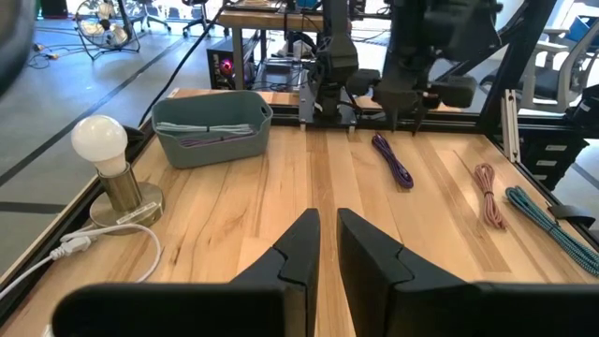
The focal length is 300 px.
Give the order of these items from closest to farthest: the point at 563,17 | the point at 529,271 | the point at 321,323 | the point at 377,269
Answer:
the point at 377,269, the point at 321,323, the point at 529,271, the point at 563,17

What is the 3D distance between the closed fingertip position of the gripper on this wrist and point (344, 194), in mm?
402

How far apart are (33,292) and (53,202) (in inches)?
66.78

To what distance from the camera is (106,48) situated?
372.2 cm

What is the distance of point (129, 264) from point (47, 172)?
203.6cm

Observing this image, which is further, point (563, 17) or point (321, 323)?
point (563, 17)

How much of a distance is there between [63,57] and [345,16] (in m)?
4.35

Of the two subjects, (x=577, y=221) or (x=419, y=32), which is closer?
(x=419, y=32)

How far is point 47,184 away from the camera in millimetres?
1787

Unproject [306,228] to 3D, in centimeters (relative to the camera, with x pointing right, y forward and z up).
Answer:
(0.1, 8.7, -1.7)

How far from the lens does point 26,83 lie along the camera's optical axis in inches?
117.11

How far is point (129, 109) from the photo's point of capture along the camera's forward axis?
259.3 centimetres

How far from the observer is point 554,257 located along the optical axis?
41.5 centimetres

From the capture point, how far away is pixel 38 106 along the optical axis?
260.7cm

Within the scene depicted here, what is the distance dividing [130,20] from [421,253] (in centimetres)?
463.0

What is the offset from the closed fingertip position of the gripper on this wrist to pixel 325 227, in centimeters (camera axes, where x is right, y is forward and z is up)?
(2.5, 33.7, -6.3)

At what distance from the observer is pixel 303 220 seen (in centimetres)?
9.4

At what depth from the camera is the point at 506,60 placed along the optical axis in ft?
1.97

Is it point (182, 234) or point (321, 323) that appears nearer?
point (321, 323)

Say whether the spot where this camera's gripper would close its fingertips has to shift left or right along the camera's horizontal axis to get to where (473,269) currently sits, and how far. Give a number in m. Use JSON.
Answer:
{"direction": "right", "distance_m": 0.216}

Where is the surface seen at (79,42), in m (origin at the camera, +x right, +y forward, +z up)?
(-2.875, 3.869, 1.660)

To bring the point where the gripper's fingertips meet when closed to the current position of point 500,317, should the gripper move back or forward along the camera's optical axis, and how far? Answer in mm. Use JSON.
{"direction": "back", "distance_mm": 73}

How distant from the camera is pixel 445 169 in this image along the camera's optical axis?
1.886 feet

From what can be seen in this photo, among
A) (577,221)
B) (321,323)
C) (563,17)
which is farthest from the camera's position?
(563,17)

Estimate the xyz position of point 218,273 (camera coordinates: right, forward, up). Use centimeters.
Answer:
(-10.4, 37.7, -12.8)

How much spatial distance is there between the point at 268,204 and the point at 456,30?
34.5cm

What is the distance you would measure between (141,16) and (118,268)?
193.83 inches
